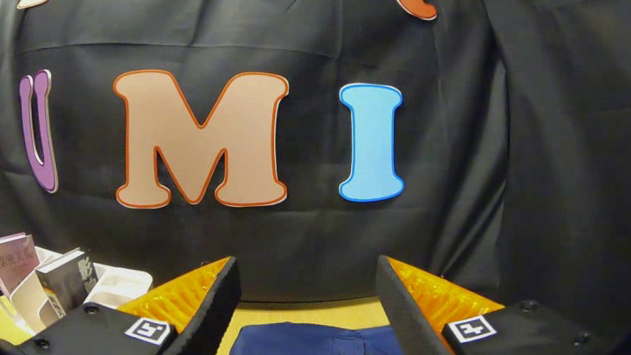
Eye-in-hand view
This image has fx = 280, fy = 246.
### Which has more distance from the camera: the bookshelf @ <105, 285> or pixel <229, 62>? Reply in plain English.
It's pixel <229, 62>.

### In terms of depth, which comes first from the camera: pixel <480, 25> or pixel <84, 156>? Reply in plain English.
Pixel <84, 156> is nearer.

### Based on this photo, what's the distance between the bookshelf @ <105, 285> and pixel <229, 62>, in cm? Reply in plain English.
I get 58.7 centimeters.

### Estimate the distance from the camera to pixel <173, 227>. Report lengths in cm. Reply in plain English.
Pixel <173, 227> sits about 53.8 centimeters away.

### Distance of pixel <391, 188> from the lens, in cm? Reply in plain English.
About 62.4 centimeters from the camera.

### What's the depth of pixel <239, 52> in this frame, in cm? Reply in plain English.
It's roughly 52.2 centimeters from the lens.

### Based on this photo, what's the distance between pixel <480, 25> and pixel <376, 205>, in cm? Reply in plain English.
I'd say 72.5 centimeters.

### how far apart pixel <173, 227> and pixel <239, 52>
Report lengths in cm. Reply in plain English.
It comes to 46.2 centimeters.

